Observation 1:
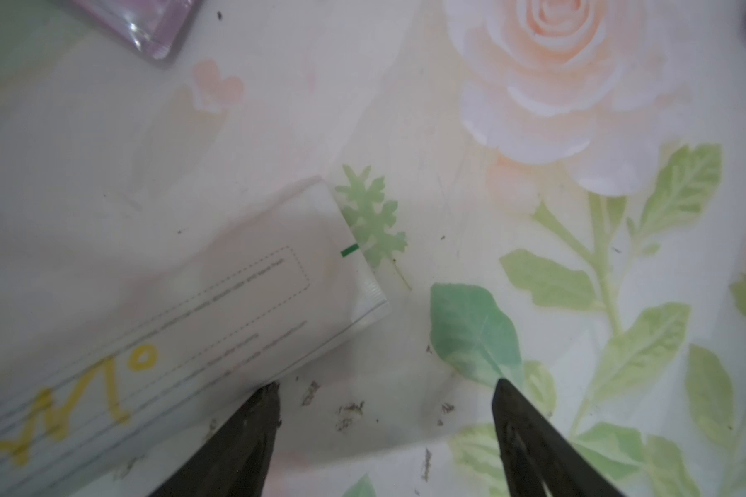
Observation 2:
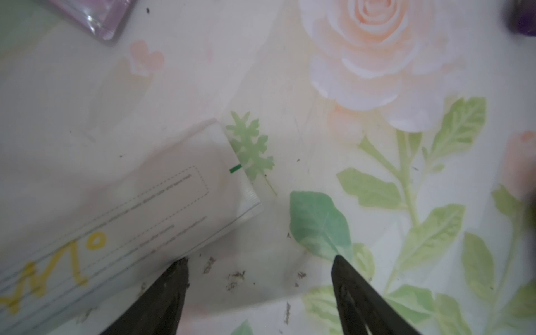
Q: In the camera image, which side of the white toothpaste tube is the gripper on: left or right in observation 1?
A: right
